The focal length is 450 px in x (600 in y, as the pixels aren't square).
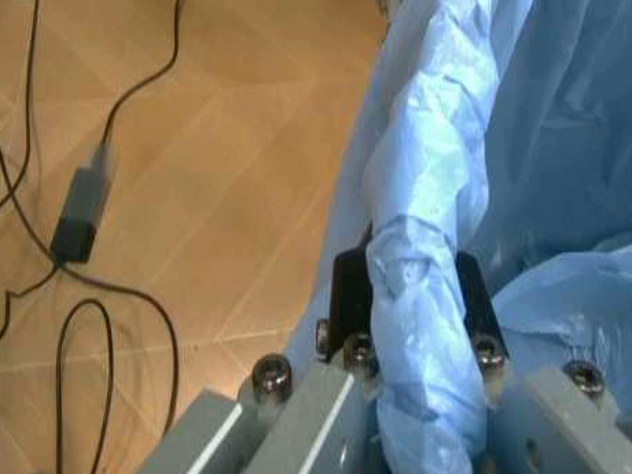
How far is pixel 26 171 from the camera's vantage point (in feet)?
2.895

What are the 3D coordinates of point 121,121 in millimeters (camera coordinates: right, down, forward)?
(-376, -170, 913)

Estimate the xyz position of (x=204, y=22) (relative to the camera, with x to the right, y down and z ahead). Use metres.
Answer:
(-0.238, -0.349, 0.993)

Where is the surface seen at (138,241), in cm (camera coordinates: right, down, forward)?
(-31.1, 0.5, 82.5)

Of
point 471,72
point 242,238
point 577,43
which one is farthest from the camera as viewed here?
point 242,238

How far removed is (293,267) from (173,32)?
0.490 m

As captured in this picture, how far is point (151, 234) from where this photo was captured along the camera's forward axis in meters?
0.829

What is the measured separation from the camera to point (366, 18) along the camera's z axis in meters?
0.984

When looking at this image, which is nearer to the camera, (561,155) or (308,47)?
(561,155)

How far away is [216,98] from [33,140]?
0.345 m

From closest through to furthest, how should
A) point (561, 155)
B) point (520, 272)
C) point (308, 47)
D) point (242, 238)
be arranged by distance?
point (561, 155), point (520, 272), point (242, 238), point (308, 47)

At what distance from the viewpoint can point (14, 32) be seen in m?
0.999

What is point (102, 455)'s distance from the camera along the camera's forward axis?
70.6cm

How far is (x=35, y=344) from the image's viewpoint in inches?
30.29

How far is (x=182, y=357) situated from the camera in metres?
0.751

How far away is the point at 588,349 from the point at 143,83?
0.918 m

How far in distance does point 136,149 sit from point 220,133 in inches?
6.23

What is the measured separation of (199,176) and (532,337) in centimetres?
73.2

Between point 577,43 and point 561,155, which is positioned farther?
point 561,155

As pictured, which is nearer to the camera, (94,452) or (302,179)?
(94,452)

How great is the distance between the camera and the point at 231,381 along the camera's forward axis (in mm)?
738

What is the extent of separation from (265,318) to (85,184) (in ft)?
1.237

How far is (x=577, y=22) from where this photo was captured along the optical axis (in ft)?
0.558
